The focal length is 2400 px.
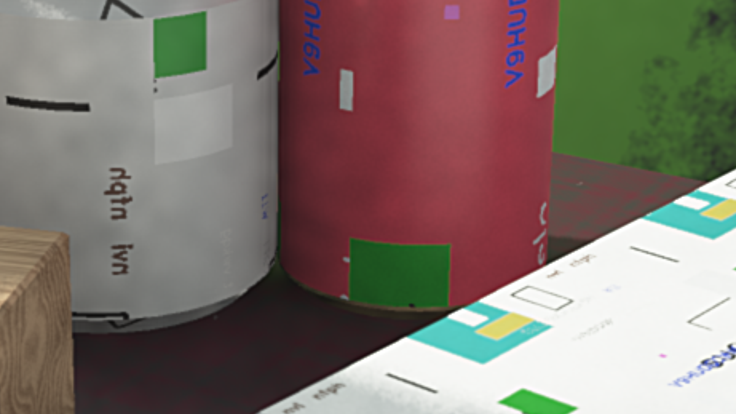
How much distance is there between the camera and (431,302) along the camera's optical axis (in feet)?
1.838

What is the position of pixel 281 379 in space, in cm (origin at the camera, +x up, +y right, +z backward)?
(-3.9, -1.9, -53.4)

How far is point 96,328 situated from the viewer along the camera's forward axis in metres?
0.552

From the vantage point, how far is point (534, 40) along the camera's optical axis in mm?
550

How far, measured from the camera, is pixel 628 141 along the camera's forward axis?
3.144ft

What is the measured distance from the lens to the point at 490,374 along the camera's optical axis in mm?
383

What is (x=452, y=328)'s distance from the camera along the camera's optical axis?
0.400 meters

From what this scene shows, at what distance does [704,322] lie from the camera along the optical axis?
404mm

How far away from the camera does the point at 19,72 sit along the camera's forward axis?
1.733 feet

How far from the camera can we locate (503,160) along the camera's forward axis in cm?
55.4
